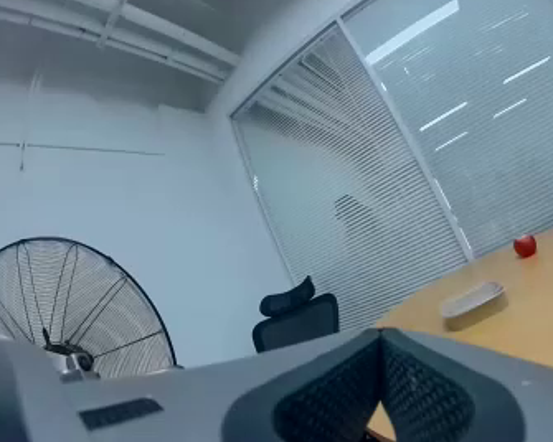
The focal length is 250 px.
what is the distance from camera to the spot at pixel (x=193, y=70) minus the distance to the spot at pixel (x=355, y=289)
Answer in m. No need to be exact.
about 0.5 m

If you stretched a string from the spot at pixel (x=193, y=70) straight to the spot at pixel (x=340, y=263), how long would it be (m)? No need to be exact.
about 1.9 m

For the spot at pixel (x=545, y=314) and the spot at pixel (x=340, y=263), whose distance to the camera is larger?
the spot at pixel (x=340, y=263)

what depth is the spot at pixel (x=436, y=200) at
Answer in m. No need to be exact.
about 1.1 m

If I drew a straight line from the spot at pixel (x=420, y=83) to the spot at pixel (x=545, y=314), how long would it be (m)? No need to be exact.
about 1.2 m

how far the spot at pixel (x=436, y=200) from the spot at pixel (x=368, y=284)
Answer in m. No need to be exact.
about 0.6 m

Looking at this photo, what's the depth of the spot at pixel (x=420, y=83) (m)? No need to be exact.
about 1.0 m

